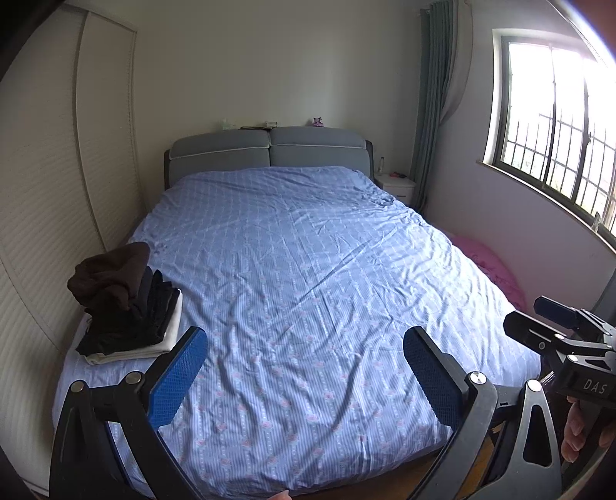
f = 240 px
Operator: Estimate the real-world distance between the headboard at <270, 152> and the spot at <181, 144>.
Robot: 0.80 m or so.
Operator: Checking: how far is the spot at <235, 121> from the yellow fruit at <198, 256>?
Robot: This image doesn't seem to have a yellow fruit in it.
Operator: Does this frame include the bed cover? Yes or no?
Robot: Yes
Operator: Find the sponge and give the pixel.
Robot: The camera can't see the sponge from here.
